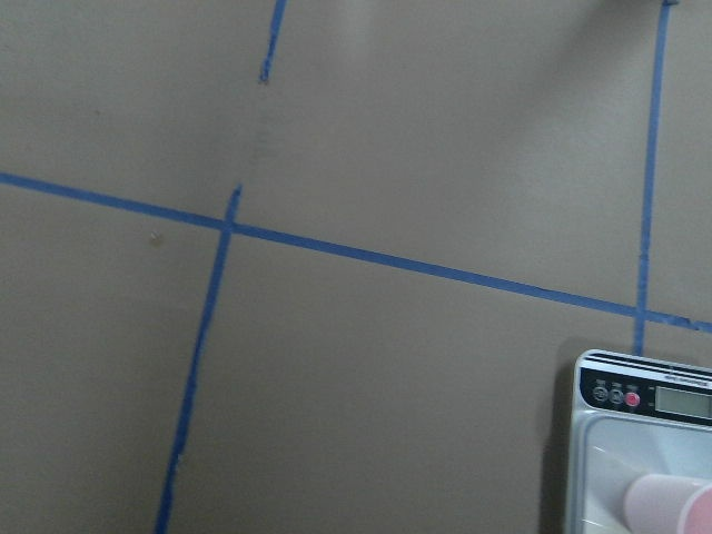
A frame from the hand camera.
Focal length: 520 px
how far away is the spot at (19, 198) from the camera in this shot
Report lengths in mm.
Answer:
472 mm
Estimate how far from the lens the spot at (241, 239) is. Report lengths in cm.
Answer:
48.1 cm
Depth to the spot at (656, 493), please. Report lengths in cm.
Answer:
42.3 cm
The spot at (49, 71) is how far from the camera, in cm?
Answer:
49.3 cm
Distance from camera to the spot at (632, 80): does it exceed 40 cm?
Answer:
yes
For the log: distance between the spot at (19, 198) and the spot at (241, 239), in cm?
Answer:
20.6 cm
